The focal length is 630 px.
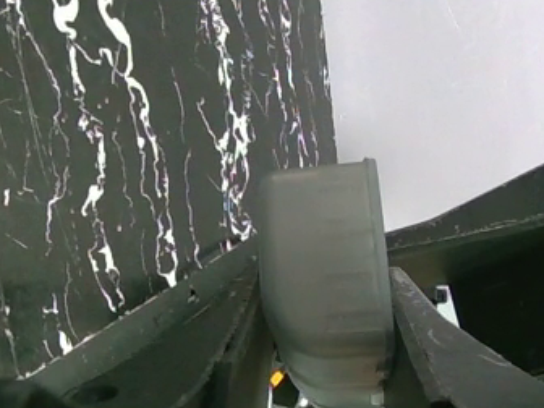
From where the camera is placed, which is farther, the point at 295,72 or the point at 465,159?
the point at 465,159

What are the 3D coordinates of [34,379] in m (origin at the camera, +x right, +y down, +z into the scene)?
(-0.119, 0.089, 0.333)

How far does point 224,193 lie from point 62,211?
180mm

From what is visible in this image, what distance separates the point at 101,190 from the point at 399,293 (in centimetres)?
29.2

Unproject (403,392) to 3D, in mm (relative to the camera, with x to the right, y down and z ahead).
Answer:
(18, 25, 83)

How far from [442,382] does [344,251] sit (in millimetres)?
39

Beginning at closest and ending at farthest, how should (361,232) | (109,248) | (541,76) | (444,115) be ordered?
1. (361,232)
2. (109,248)
3. (541,76)
4. (444,115)

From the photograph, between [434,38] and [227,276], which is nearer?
[227,276]

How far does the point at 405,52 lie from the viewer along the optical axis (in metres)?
0.77

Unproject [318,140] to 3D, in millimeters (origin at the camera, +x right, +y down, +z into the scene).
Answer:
(54, -73, 718)

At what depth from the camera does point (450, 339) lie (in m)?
0.09

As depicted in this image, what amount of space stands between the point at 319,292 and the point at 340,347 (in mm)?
10

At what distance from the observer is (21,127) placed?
0.33 metres

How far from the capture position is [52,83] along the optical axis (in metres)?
0.35

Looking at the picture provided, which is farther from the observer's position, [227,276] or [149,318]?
[227,276]

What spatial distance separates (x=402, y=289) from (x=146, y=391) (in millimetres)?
61

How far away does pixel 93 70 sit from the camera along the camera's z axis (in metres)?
0.38

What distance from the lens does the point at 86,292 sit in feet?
1.21

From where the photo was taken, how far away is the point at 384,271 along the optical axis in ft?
0.37

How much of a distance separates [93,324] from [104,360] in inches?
1.03

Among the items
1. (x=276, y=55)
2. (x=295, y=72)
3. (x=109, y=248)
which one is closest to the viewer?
(x=109, y=248)

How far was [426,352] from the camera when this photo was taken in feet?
0.29

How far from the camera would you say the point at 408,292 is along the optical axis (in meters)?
0.12
